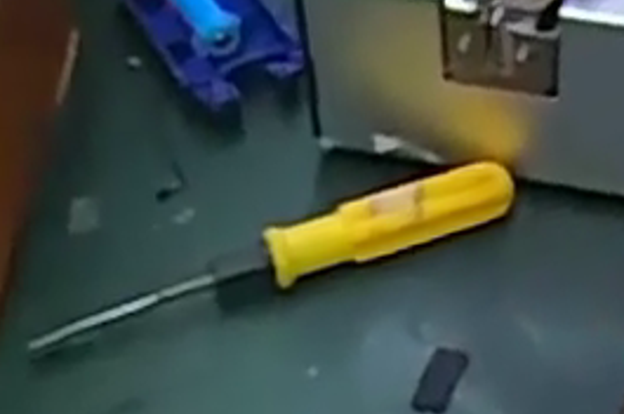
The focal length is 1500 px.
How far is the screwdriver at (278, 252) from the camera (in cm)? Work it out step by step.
Opposite edges: (31, 340), (515, 187)
Real size across the view ~ 16.3 cm
Apparent size = sqrt((515 - 31)**2 + (340 - 187)**2) = 508 px
Depth = focal length * real size / apparent size = 1500 * 16.3 / 508 = 48.1 cm
